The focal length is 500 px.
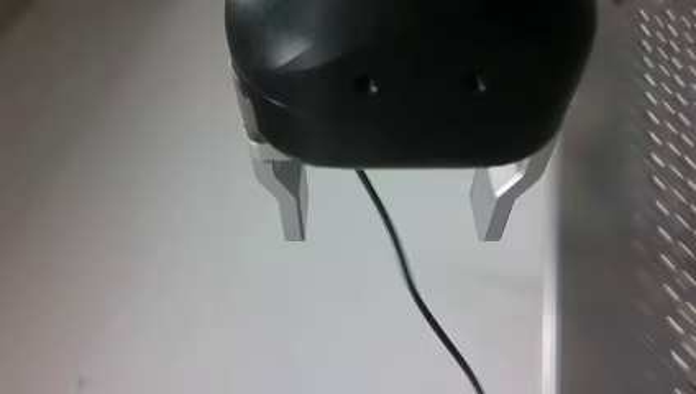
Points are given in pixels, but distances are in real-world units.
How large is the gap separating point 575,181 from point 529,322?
112mm

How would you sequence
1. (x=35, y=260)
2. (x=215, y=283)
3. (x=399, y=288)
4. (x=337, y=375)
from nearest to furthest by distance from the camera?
1. (x=337, y=375)
2. (x=399, y=288)
3. (x=215, y=283)
4. (x=35, y=260)

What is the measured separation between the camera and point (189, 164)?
17.64 inches

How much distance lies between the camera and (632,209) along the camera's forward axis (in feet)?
1.09

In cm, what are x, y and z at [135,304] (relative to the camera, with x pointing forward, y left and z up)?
(37.4, 16.3, -6.9)

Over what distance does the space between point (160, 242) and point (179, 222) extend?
22 millimetres

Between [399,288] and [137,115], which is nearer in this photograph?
[399,288]

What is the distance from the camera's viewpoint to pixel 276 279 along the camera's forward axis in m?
0.36

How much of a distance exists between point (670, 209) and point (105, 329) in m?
0.40

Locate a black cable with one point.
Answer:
(411, 288)

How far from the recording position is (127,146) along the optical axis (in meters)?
0.48

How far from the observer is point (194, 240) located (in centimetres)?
39.8

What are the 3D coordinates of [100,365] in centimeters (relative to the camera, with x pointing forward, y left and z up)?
(35.0, 17.7, -10.7)

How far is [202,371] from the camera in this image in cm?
33.3

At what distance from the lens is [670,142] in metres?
0.36

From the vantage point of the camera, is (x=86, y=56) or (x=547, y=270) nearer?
(x=547, y=270)

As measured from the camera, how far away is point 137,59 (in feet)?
1.83

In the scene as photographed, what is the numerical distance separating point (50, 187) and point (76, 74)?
168mm
